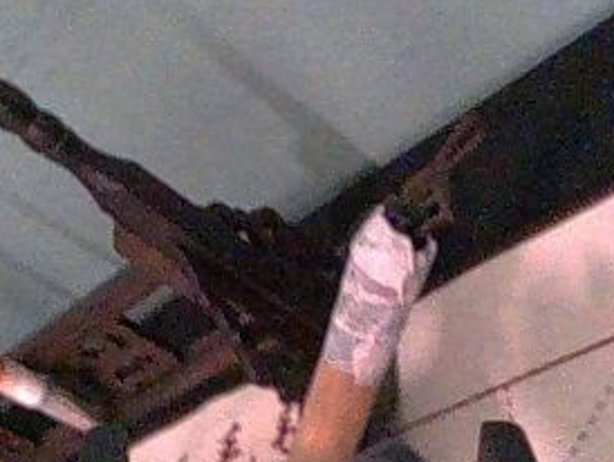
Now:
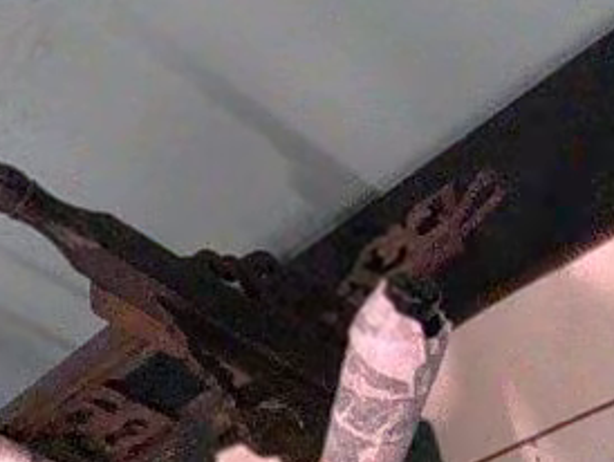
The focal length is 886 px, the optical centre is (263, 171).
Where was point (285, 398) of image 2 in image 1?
[284, 338]
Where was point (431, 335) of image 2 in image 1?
[419, 249]
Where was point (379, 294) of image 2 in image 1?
[378, 217]
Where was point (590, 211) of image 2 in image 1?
[570, 186]
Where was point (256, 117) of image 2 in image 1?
[267, 88]
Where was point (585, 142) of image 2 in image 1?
[571, 123]
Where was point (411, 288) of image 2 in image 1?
[405, 210]
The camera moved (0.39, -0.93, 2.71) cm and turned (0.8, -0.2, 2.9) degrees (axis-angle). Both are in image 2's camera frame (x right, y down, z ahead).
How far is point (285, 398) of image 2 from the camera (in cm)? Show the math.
Match in image 1: (284, 338)
Lens distortion: small
Corrected for the turn = (284, 338) rotated by (-0.8, 0.2, -2.9) degrees = (296, 349)
Disparity in y = 349 − 398 = -49 px
Pixels from centre = 349 − 171 = 178 px
Depth = (focal length × move down − pixels from centre × move ahead) / disparity = (886 × (-0.93) − 178 × 2.71) / (-49) = (-823.98 − 482.38) / (-49) = -1306.36 / (-49) = 26.7 cm
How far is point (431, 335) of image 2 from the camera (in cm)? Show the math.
Match in image 1: (419, 249)
Lens distortion: small
Corrected for the turn = (419, 249) rotated by (-0.8, 0.2, -2.9) degrees = (426, 253)
Disparity in y = 253 − 335 = -82 px
Pixels from centre = 253 − 171 = 82 px
Depth = (focal length × move down − pixels from centre × move ahead) / disparity = (886 × (-0.93) − 82 × 2.71) / (-82) = (-823.98 − 222.22) / (-82) = -1046.2 / (-82) = 12.8 cm
